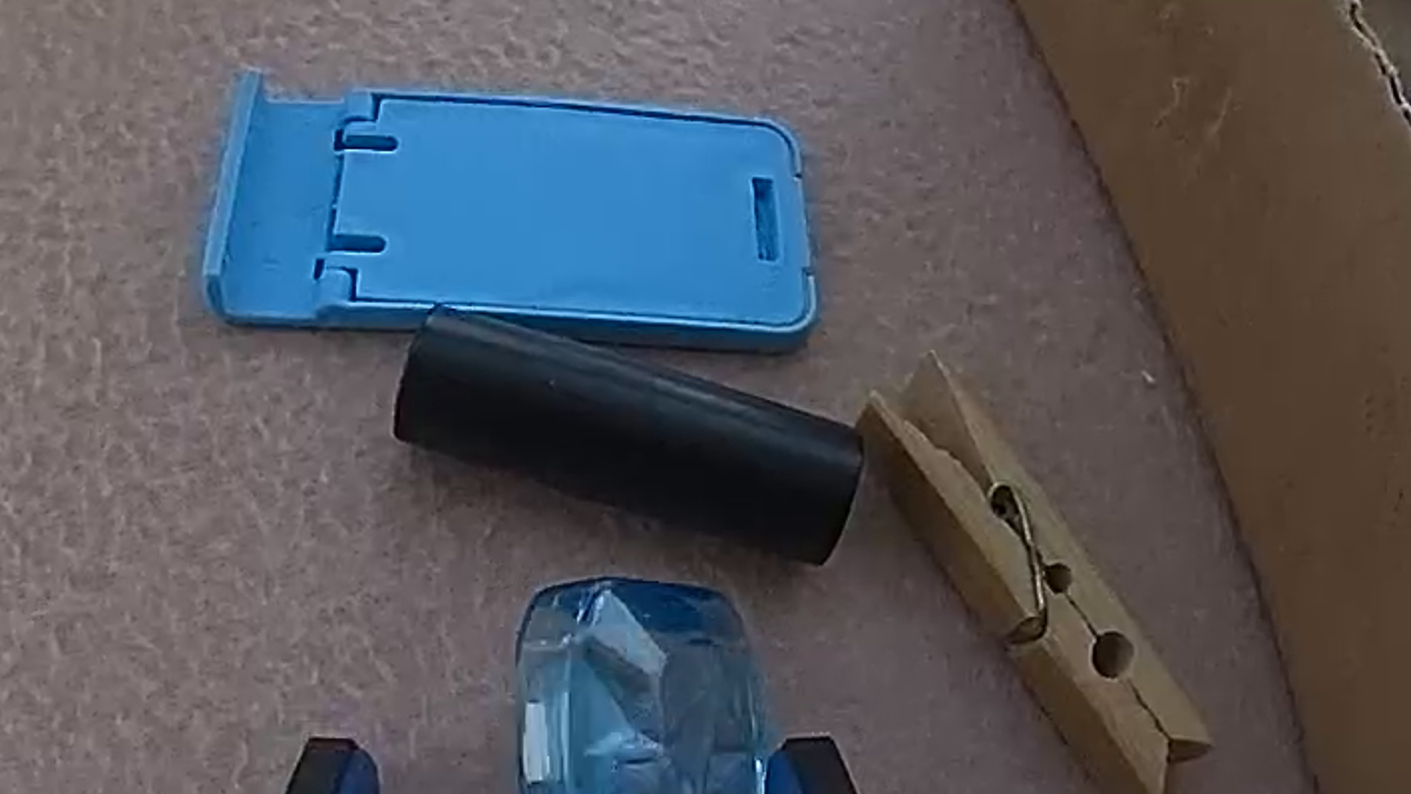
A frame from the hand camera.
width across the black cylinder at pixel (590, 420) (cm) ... 1.6
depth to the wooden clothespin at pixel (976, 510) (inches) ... 5.3
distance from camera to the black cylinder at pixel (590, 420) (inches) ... 5.2
